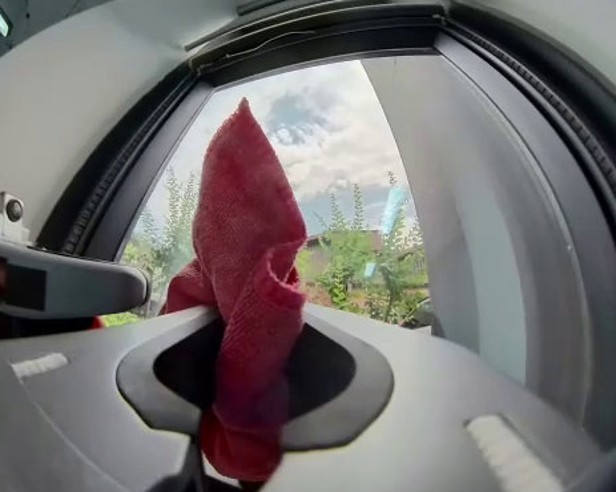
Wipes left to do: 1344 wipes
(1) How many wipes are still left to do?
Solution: 1344 wipes
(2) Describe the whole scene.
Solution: A red cloth stands upright in the middle of a wide-angle view, with a pale gripper with dark trim below it. Behind it is a dark-framed window with a grey panel or curtain on the right. Outside are green plants and a cloudy sky.
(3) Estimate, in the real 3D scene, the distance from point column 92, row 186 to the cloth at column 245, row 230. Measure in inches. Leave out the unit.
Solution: 13.9
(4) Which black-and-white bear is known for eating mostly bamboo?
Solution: The giant panda
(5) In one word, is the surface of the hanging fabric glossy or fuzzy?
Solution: Fuzzy
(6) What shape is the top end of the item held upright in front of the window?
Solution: A narrow point
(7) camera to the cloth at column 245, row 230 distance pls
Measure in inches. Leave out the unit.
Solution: 3.1
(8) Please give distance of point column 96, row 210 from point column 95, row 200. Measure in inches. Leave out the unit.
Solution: 0.7
